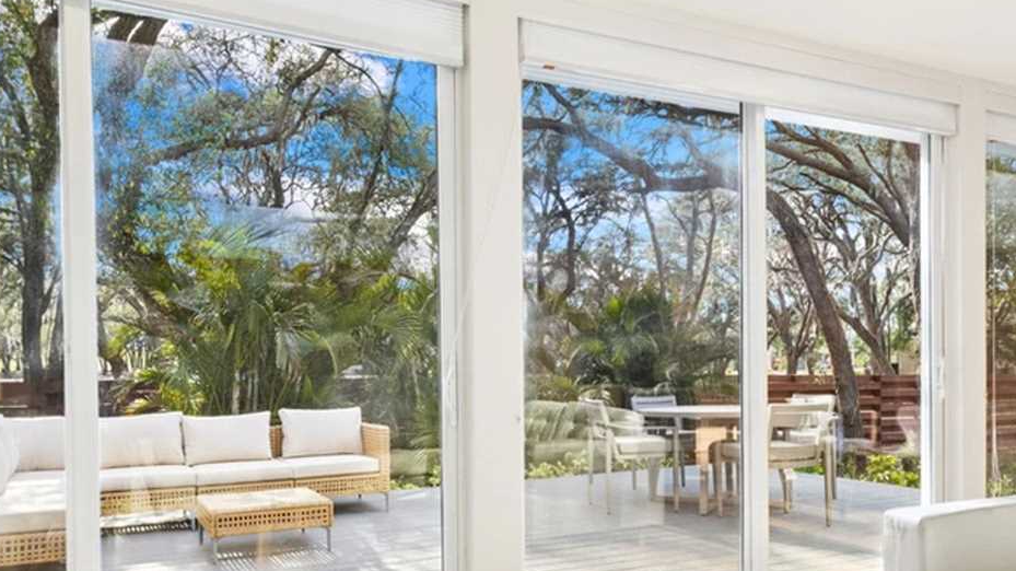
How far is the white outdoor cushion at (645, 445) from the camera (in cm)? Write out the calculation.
Edges: (614, 447), (670, 445)
Physical size ≈ 22.9 cm
Apparent size = √((670 − 614)² + (447 − 445)²) = 56 px
Focal length ≈ 830 px
Distance = focal length × physical size ÷ apparent size = 830 × 22.9 ÷ 56 = 339.4 cm
